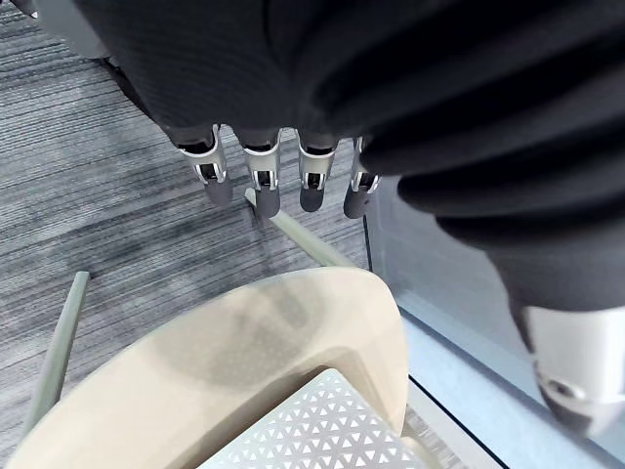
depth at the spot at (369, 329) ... 26.0 cm.
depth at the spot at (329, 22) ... 4.6 cm.
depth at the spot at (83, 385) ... 17.2 cm.
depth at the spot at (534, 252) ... 6.5 cm.
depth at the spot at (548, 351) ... 10.3 cm.
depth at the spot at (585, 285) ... 7.2 cm.
